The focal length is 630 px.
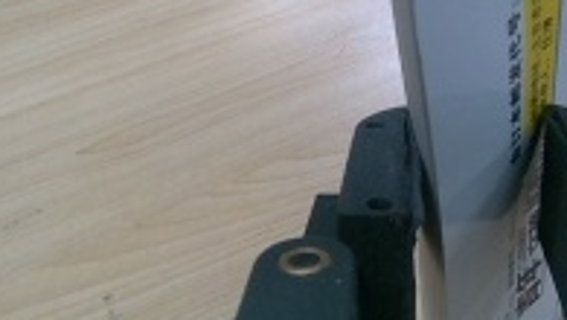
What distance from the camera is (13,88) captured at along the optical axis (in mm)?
334

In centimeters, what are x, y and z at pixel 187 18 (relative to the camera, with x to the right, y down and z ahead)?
(-5.1, -7.9, 36.6)

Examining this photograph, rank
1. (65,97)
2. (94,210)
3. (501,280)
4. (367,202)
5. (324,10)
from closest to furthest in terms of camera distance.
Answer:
(367,202)
(501,280)
(94,210)
(65,97)
(324,10)

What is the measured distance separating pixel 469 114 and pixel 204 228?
179 millimetres

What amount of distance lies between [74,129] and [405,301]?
0.837 ft

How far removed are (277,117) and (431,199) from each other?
0.206m

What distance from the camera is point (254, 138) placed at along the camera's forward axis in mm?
285

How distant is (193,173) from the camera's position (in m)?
0.274

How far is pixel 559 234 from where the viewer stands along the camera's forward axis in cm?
8.5

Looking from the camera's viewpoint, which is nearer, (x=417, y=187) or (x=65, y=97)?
(x=417, y=187)

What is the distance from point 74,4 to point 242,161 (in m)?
0.180

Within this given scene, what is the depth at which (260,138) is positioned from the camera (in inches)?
11.22

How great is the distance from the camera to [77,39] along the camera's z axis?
1.189ft

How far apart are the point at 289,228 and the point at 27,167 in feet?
0.391

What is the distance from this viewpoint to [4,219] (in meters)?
0.270

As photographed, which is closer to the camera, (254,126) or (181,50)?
(254,126)

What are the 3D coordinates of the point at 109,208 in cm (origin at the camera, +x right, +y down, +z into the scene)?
(-6.6, 1.8, 26.6)

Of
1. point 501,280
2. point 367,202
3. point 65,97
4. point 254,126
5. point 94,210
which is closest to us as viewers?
point 367,202

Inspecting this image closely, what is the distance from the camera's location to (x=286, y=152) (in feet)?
0.904

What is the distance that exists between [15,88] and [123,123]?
2.58 inches

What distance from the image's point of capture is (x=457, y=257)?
94 mm

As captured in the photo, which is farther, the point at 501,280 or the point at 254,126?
the point at 254,126

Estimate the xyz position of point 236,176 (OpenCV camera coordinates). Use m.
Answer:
(-0.018, 0.006, 0.270)
